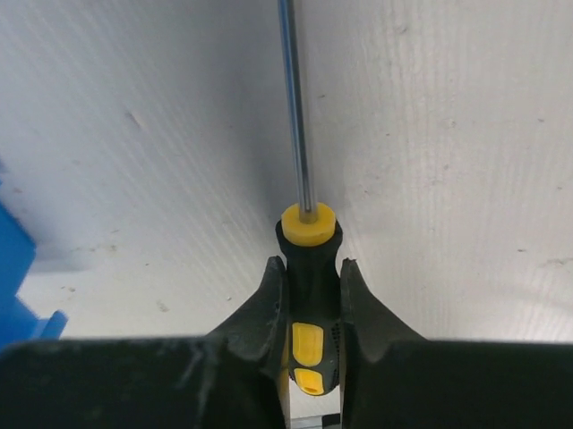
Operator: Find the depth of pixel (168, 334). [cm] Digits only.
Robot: 22.3
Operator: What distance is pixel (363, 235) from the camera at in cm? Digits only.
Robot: 16.6
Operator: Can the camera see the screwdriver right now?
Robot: Yes.
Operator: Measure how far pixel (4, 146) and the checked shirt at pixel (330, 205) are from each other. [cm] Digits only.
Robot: Not in the image.
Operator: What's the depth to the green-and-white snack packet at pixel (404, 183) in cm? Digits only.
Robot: Green-and-white snack packet not found.
